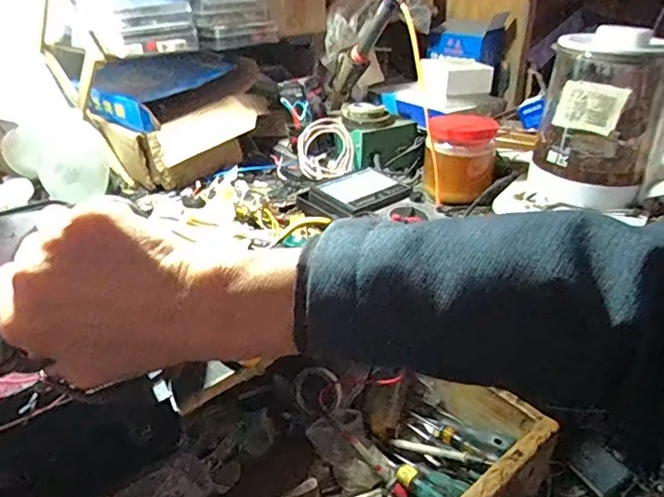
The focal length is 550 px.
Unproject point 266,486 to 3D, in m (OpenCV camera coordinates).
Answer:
(-0.071, 0.257, 0.591)

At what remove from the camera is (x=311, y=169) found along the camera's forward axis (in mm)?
809

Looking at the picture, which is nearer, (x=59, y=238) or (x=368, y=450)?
(x=59, y=238)

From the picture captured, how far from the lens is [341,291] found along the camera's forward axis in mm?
273

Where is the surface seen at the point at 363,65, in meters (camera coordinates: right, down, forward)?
(0.045, -0.262, 0.783)

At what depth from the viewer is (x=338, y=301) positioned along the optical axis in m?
0.274

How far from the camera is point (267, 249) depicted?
0.656m

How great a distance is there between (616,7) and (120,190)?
1.659m

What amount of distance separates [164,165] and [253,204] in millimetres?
150

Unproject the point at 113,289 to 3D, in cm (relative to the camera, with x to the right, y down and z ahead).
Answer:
(-11.0, 2.1, 27.6)

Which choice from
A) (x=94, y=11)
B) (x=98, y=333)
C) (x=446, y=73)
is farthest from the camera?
(x=446, y=73)

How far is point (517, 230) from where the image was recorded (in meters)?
0.271

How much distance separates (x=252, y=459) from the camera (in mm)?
604

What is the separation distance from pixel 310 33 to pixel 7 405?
705 millimetres

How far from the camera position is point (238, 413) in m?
0.618

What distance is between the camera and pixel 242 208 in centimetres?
71.9

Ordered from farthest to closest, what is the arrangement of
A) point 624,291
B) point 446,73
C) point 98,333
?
point 446,73
point 98,333
point 624,291

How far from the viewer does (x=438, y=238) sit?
0.277 m

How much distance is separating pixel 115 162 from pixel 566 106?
690 millimetres

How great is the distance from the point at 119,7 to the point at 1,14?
0.903 feet

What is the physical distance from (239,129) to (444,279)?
626 millimetres

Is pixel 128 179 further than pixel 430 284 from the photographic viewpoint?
Yes

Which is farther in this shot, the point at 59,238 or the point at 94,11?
the point at 94,11
